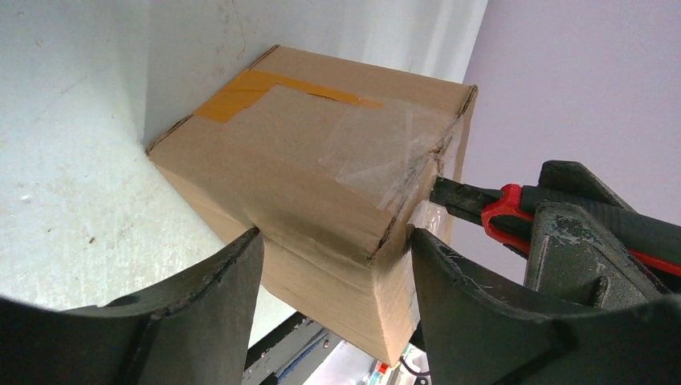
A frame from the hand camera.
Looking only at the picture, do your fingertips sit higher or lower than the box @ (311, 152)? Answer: Lower
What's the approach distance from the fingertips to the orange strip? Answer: 2.6 in
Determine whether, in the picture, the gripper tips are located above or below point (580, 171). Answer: Below
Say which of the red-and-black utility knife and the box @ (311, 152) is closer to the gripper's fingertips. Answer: The box
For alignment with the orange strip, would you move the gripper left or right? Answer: Left
